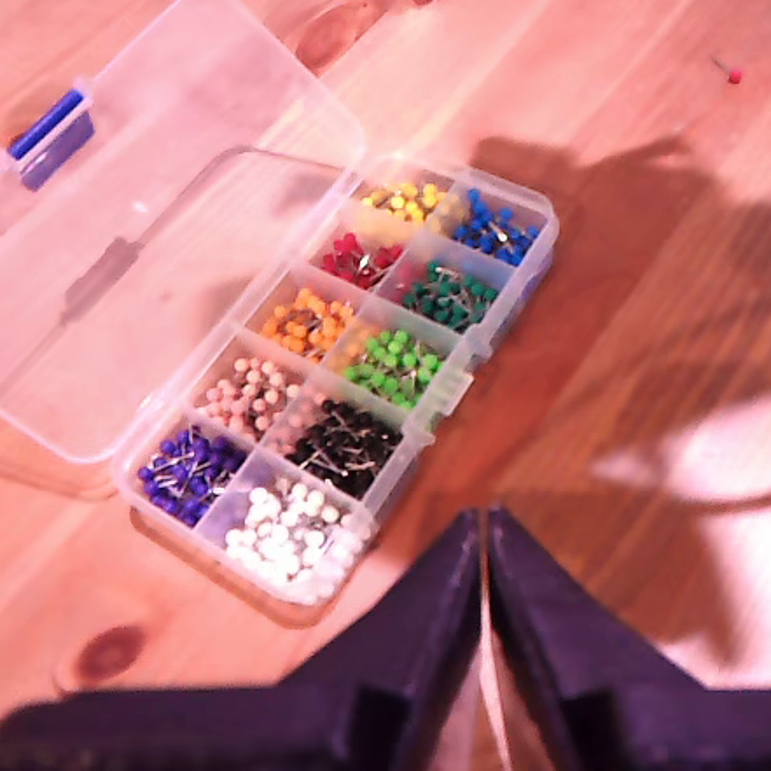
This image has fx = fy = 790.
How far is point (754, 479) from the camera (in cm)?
19.5
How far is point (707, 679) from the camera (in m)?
0.175
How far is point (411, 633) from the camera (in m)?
0.089
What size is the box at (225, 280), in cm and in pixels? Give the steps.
Actual span ≈ 12.6 cm
Edges: (13, 143), (437, 418)
Span in the image = √((437 - 13)² + (418 - 143)²) = 505 px
